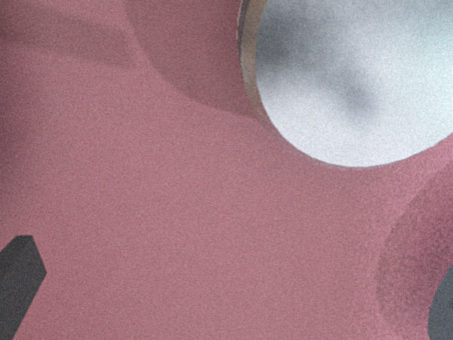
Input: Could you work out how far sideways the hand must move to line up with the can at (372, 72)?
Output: 4 centimetres right
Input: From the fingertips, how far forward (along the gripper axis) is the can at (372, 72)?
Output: about 5 centimetres
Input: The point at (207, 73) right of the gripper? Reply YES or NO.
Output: NO
